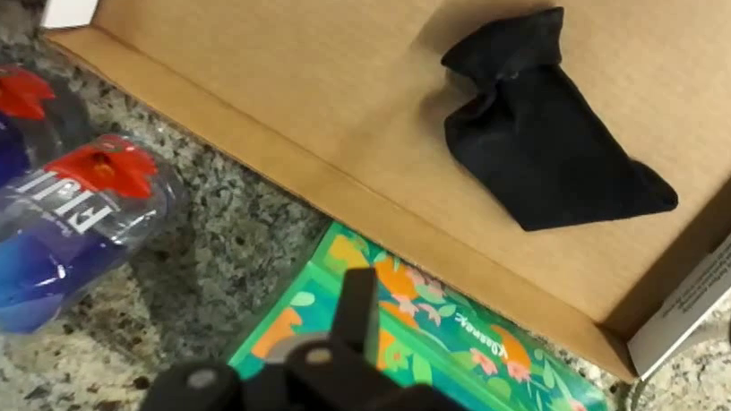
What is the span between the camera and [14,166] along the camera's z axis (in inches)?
14.28

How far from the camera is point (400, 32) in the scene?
14.60 inches

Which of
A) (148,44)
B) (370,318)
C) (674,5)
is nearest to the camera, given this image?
(370,318)

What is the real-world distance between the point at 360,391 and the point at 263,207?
0.332 m

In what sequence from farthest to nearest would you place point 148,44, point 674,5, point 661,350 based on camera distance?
point 148,44
point 661,350
point 674,5

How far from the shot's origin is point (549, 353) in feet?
1.358

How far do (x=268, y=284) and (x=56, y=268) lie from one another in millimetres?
147

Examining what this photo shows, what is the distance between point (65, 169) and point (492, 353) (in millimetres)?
252

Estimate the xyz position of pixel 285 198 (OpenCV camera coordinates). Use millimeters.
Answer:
(-50, -4, 423)

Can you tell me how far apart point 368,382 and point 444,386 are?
25.0cm

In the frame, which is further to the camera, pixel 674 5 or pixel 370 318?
pixel 674 5

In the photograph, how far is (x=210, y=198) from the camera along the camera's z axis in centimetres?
43.4

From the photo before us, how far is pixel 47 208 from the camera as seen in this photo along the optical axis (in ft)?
1.107

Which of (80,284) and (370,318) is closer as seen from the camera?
(370,318)

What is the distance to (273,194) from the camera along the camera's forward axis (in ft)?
1.390

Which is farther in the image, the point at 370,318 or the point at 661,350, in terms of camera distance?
the point at 661,350

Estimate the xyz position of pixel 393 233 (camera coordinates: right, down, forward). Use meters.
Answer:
(0.017, 0.016, 0.388)

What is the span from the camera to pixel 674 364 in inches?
16.22

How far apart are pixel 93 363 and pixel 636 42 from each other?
33.8 cm

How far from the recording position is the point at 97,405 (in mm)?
364

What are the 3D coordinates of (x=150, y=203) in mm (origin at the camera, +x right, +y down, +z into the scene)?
(-122, -1, 395)

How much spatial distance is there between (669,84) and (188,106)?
27.0 centimetres

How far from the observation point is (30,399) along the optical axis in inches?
14.67
